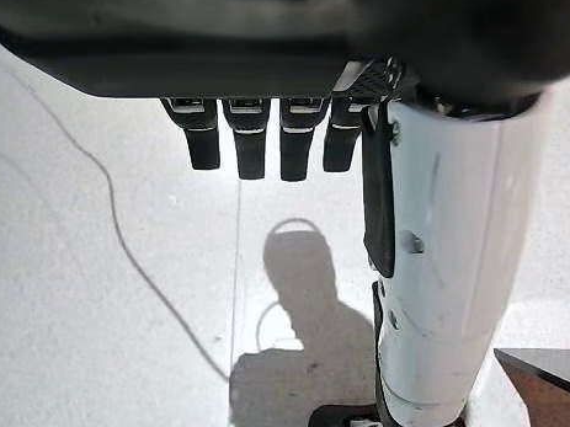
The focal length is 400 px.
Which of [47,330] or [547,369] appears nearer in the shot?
[547,369]

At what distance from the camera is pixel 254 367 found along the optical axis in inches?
21.22

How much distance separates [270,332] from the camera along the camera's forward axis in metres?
0.550

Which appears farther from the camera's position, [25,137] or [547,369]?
[25,137]

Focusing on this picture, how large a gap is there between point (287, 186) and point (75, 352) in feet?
1.272

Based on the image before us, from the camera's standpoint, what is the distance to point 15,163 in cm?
65.9

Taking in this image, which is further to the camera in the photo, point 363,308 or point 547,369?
point 363,308

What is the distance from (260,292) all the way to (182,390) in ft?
0.541

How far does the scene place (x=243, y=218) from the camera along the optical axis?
0.598m

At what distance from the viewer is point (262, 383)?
1.746 ft

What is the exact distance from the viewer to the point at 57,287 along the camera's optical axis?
0.595 m

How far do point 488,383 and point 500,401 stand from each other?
24 millimetres

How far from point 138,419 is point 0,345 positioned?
0.241 meters

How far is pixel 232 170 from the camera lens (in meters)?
0.621

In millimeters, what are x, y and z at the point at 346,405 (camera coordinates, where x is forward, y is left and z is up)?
(515, -77, -244)

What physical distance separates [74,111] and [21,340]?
0.376 metres

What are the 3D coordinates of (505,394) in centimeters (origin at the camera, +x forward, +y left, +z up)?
(50.3, -27.0, -22.2)

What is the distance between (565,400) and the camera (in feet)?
1.626

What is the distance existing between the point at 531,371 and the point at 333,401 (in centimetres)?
23.0

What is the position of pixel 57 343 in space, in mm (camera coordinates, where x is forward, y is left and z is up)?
(572, 330, -188)

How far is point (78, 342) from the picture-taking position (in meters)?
0.570
